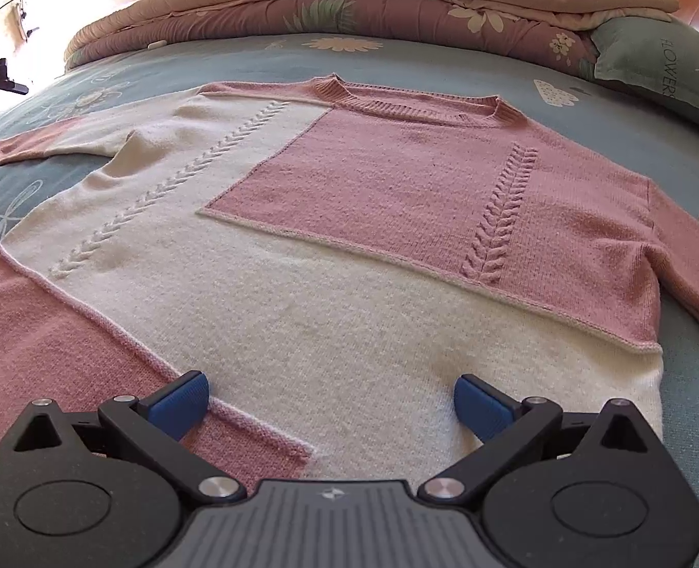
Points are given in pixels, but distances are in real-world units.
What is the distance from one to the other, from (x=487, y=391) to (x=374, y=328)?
0.063 meters

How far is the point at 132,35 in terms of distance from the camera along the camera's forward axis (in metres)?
0.843

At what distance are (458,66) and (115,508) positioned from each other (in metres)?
0.639

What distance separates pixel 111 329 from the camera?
15.7 centimetres

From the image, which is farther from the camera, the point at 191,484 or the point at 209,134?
the point at 209,134

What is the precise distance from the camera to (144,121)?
1.160 ft

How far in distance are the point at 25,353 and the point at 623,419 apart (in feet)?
0.823

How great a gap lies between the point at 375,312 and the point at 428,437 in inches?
2.42

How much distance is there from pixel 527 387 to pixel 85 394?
7.41 inches

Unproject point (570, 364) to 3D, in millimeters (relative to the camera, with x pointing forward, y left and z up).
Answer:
(146, -98, -35)

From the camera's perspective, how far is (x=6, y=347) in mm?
150

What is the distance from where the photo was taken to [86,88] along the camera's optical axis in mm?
571

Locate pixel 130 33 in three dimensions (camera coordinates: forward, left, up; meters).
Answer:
(0.842, 0.659, 0.775)

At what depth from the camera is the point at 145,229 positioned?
21.7 centimetres

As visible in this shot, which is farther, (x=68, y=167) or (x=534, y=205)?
(x=68, y=167)

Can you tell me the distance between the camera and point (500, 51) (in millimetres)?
629

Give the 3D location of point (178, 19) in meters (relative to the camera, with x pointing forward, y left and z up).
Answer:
(0.790, 0.459, 0.733)

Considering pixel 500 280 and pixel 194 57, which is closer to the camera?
pixel 500 280

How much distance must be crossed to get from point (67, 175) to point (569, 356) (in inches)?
16.83

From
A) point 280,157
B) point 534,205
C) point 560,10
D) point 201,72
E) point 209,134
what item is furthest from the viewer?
point 560,10

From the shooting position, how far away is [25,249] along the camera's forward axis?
208 mm

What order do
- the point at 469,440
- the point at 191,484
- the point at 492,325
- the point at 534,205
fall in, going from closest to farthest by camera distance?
the point at 191,484, the point at 469,440, the point at 492,325, the point at 534,205

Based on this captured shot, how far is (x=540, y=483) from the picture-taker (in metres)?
0.053
